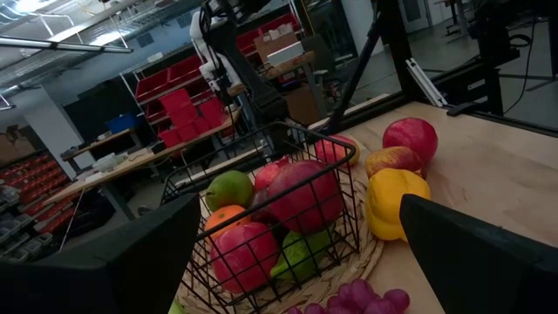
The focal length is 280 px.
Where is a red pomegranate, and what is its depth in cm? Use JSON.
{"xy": [241, 235], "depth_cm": 30.8}
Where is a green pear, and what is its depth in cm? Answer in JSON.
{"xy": [231, 187], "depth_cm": 44.3}
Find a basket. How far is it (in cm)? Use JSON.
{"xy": [282, 139], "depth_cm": 74.1}
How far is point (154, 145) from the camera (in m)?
2.383
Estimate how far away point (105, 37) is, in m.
4.523
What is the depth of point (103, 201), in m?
3.658
